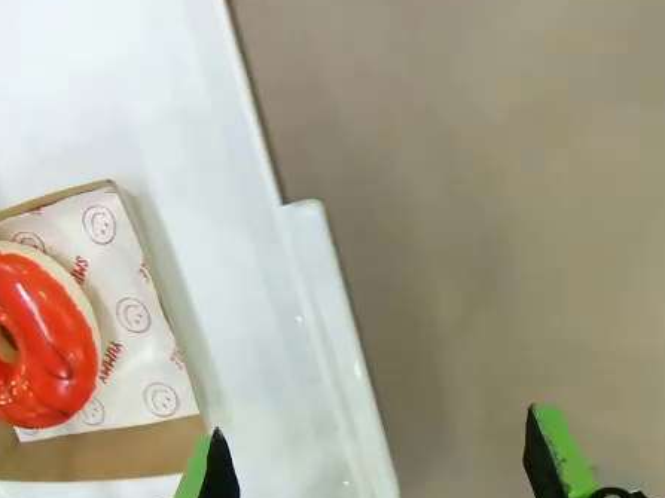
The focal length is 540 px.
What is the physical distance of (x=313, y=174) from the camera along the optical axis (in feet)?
0.743

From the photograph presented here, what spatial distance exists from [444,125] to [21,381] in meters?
0.217

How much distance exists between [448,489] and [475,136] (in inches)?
7.19

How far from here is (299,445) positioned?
9.71 inches

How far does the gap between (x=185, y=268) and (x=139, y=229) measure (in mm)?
26

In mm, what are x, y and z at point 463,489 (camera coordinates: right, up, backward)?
(71, -129, -265)

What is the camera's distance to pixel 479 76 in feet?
0.704

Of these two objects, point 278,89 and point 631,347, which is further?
point 631,347

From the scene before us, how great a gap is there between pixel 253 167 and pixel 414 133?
6.8cm

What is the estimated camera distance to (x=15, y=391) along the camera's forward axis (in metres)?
0.211

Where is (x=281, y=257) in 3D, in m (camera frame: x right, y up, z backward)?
(-0.021, -0.004, -0.224)

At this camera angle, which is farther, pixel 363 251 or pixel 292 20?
pixel 363 251

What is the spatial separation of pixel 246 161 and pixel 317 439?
132mm

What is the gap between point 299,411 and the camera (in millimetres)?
243

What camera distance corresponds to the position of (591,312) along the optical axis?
9.40 inches

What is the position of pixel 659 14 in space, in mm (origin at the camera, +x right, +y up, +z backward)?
(152, 111, -202)

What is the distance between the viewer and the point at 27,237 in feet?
0.733

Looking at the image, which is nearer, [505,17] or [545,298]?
[505,17]

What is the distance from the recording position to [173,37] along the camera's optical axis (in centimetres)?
20.7

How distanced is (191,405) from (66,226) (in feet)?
0.338

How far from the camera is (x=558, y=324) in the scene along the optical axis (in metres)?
0.241
